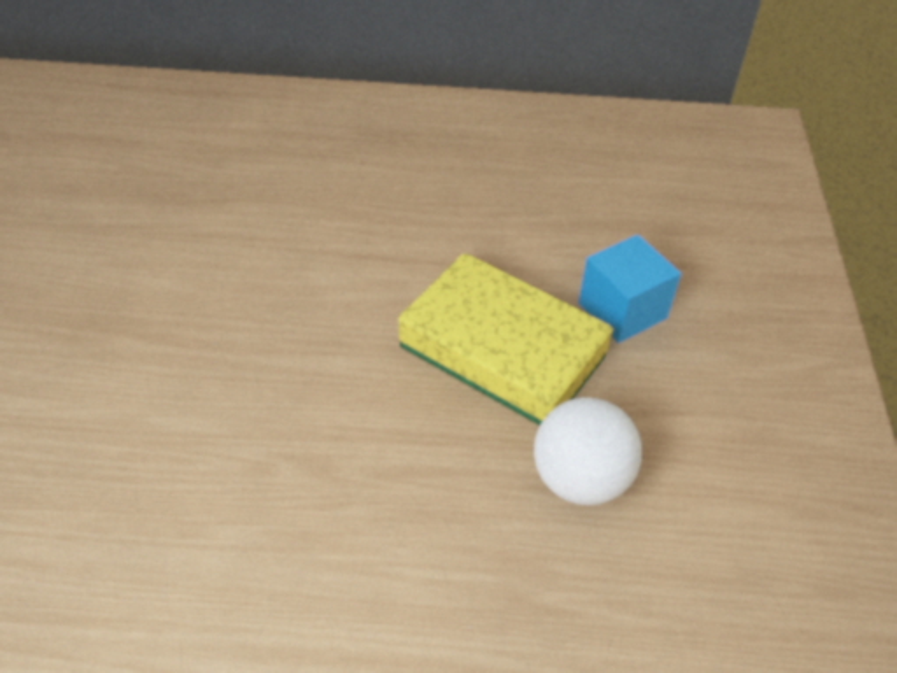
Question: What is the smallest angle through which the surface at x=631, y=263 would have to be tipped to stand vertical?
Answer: 90 deg

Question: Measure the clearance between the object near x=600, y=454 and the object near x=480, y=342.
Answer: 8mm

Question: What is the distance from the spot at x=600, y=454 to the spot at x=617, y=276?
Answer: 139mm

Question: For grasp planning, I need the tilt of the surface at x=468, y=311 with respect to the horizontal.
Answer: 0 deg

